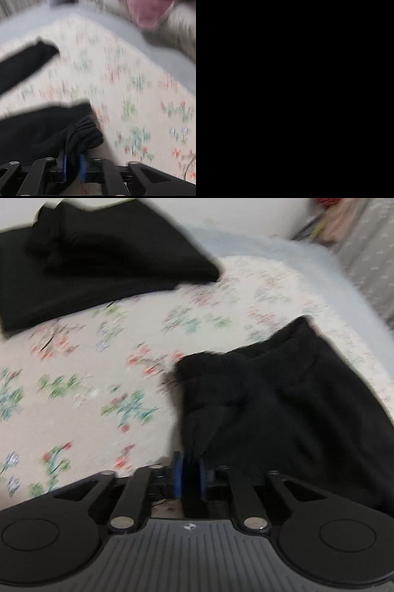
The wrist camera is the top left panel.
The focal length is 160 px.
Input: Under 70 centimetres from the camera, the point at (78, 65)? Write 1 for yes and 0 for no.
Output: 1
